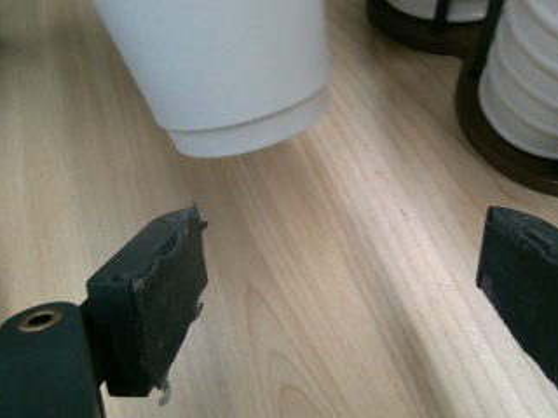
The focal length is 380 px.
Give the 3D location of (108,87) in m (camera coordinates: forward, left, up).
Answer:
(0.259, 0.111, 0.080)

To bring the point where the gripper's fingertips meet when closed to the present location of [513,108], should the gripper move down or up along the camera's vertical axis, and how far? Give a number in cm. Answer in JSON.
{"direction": "up", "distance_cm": 4.9}

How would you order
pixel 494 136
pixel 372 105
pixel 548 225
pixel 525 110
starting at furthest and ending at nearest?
1. pixel 372 105
2. pixel 494 136
3. pixel 525 110
4. pixel 548 225

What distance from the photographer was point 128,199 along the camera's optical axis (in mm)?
216

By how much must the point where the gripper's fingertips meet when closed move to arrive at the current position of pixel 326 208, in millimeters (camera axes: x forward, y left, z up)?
(76, -6, 7)

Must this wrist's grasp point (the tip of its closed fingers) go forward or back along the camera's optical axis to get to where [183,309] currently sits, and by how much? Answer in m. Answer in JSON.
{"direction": "back", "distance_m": 0.028}

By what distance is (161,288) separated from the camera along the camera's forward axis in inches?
2.84

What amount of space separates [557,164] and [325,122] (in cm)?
11.3

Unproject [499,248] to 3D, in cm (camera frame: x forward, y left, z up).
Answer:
(8.4, -5.1, -0.9)

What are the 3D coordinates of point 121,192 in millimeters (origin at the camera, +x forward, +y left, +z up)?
(220, 88, 9)

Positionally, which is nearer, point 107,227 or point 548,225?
point 548,225

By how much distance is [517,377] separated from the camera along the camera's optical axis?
0.454 feet

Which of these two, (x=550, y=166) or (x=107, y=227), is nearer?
(x=550, y=166)

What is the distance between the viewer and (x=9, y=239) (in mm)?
223

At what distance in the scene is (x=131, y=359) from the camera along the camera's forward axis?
0.220ft

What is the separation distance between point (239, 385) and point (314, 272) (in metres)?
0.058

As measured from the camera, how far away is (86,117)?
0.826 ft

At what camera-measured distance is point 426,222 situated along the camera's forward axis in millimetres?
172

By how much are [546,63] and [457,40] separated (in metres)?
0.083

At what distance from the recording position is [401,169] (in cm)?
18.6

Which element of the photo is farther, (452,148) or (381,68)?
(381,68)

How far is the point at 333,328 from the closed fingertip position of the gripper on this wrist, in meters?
0.068

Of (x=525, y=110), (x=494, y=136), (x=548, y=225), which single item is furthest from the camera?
(x=494, y=136)

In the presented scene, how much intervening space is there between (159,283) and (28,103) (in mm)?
260

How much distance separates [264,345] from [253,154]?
0.100m

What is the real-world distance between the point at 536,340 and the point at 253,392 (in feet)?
0.387

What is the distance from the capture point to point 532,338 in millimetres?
74
